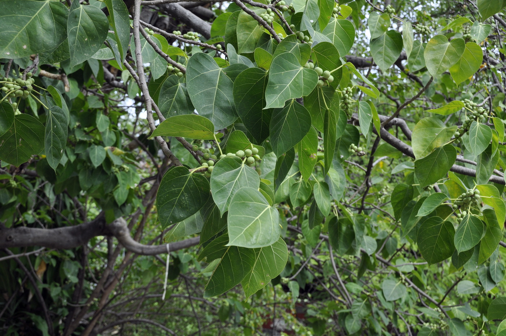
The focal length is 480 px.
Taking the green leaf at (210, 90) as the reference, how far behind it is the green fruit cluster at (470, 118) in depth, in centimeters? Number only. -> 27.6
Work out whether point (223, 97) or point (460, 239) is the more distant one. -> point (460, 239)
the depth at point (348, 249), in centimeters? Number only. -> 129.3
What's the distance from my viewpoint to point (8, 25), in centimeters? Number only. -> 59.4
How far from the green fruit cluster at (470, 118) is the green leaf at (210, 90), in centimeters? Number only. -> 58.2
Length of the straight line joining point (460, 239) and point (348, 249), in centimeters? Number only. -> 45.1
